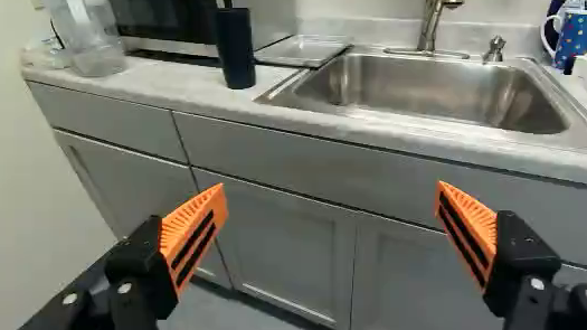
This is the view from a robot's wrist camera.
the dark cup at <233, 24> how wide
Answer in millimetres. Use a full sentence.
The real-world width of the dark cup at <233, 24> is close to 70 mm.
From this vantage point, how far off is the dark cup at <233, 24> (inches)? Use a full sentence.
The camera is separated from the dark cup at <233, 24> by 21.3 in.
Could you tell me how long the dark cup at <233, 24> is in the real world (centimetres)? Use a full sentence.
Lengthwise, the dark cup at <233, 24> comes in at around 16.6 cm.
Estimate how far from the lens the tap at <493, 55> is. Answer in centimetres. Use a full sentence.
The distance from the camera to the tap at <493, 55> is 78.2 cm.
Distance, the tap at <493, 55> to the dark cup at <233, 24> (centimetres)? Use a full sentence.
Measured point to point, the tap at <493, 55> and the dark cup at <233, 24> are 72.1 cm apart.
